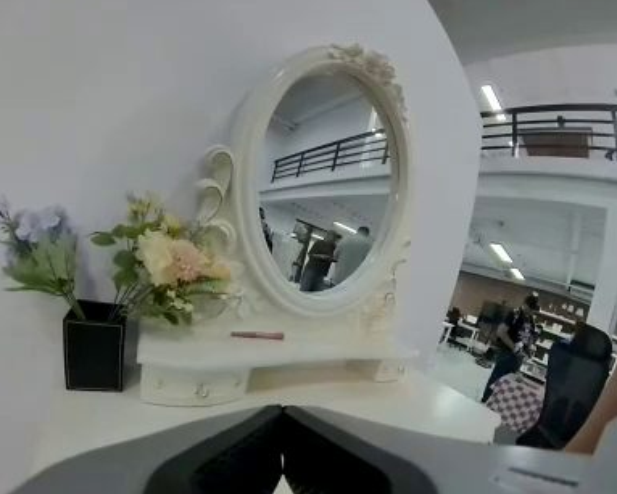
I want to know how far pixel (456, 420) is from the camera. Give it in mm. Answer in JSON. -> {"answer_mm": 465}
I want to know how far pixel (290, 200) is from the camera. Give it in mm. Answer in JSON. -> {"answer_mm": 557}
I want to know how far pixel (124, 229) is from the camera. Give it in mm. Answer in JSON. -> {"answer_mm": 309}
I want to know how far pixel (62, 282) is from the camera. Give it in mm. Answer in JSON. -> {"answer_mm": 249}
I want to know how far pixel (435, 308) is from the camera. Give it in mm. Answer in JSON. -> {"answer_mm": 1030}
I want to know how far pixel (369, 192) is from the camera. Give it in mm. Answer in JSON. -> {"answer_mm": 717}
